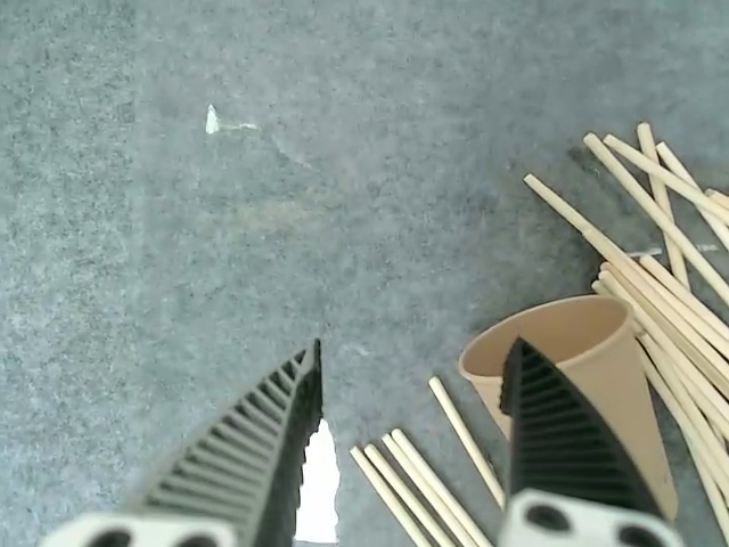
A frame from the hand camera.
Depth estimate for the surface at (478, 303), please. Around 26.2 cm
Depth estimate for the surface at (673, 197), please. Around 25.4 cm
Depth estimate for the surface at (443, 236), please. Around 26.2 cm
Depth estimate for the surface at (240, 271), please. Around 26.9 cm
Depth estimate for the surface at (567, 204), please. Around 25.8 cm
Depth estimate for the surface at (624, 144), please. Around 25.0 cm
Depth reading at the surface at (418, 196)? Around 26.3 cm
